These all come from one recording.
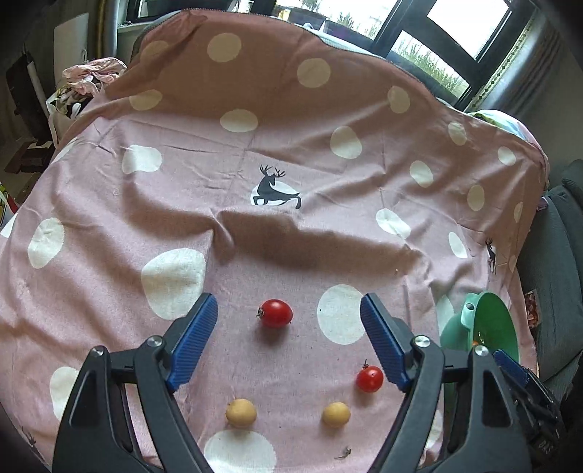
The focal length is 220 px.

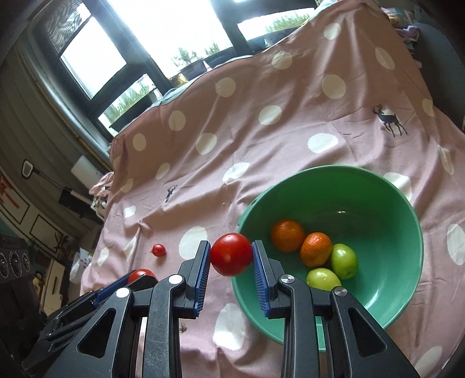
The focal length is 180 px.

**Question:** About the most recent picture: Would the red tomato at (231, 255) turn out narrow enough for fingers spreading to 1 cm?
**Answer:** no

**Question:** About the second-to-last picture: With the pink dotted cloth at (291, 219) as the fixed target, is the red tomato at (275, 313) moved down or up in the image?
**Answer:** up

